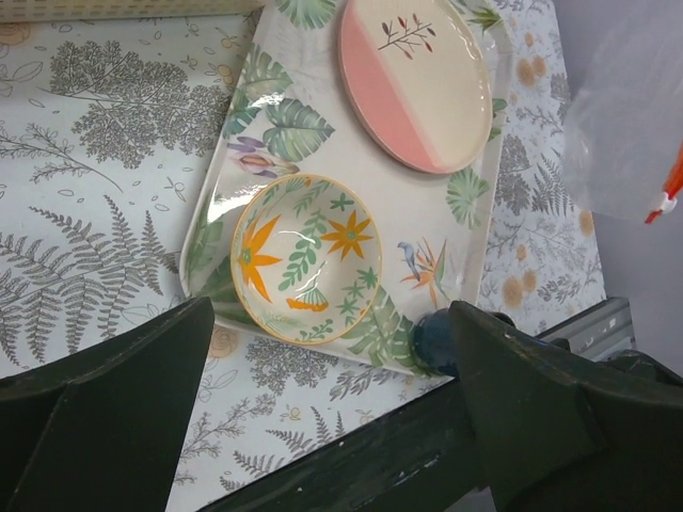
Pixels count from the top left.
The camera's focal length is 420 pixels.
Between the point at (510, 335) and the point at (49, 196), which is nearer the lens?

The point at (510, 335), by the look of it.

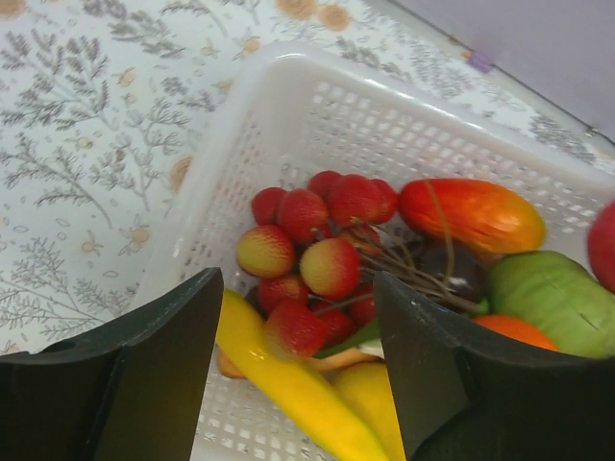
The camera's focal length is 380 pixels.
Between the point at (72, 146) and the point at (356, 395), which is nearer the lens?

The point at (356, 395), by the look of it.

